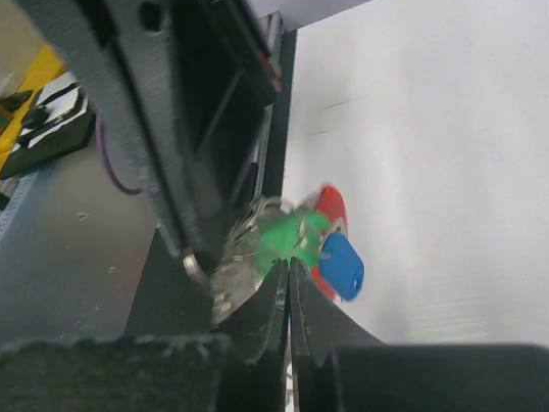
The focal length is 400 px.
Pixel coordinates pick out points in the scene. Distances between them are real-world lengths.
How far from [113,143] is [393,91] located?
452mm

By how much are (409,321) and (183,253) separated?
216mm

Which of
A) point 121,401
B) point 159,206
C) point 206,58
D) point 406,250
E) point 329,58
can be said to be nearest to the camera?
point 121,401

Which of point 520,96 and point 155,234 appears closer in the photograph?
point 520,96

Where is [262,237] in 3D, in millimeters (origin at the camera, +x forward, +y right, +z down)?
(149, -4, 12)

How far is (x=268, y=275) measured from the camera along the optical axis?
0.124 metres

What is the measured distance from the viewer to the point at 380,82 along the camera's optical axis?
464 mm

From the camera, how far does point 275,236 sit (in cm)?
14.9

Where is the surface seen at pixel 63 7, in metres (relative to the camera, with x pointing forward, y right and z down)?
(0.128, -0.065, -0.061)

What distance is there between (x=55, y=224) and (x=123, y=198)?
0.130 metres

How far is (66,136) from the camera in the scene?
732mm

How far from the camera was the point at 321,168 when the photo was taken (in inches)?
16.74

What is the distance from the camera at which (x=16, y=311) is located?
51.4 cm

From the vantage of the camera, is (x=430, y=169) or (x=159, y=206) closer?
(x=159, y=206)

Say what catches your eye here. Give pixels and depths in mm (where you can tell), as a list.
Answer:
- green key [295, 236]: 150 mm
- blue key [341, 266]

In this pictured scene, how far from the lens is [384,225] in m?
0.348

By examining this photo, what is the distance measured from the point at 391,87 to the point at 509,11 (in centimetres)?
15.3

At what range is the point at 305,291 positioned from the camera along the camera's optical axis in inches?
4.25
